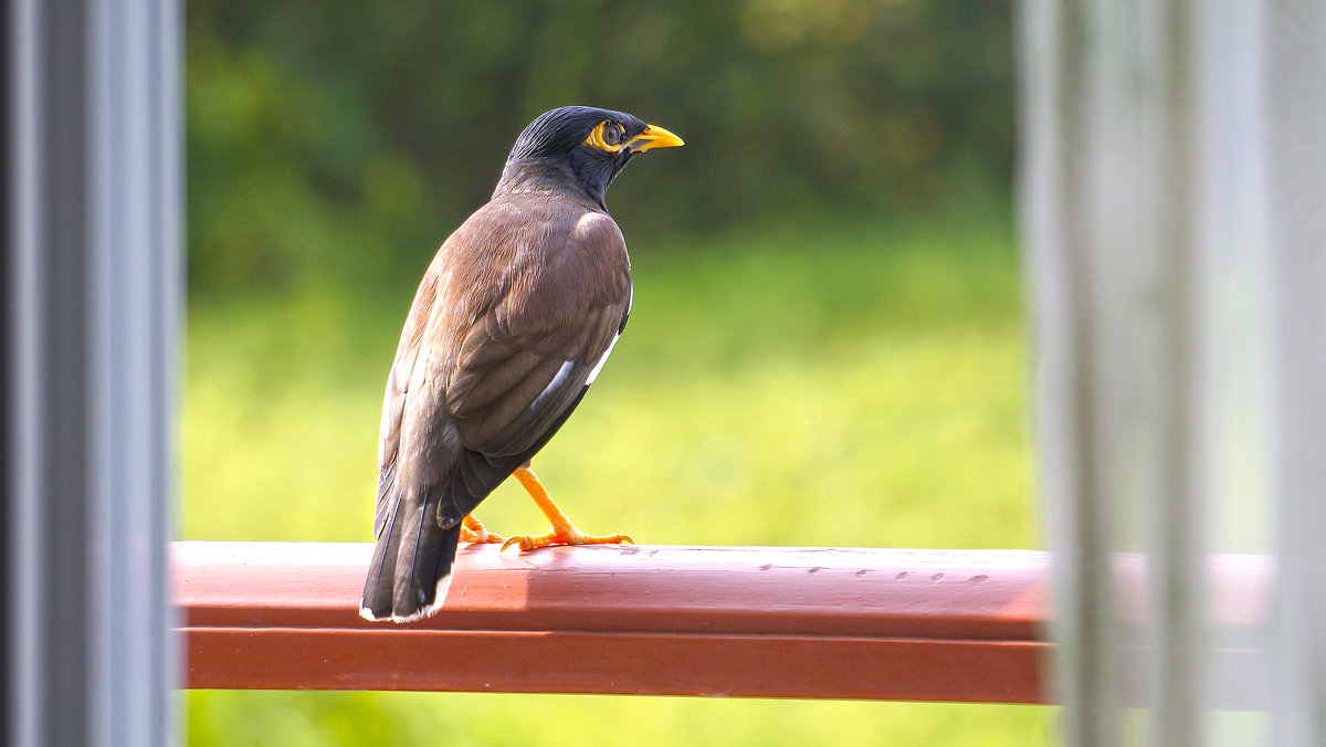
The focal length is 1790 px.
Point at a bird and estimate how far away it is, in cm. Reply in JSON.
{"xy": [503, 353], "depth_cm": 67.0}
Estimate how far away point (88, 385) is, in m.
0.525
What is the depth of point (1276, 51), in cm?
48.0
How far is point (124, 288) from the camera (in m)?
0.529
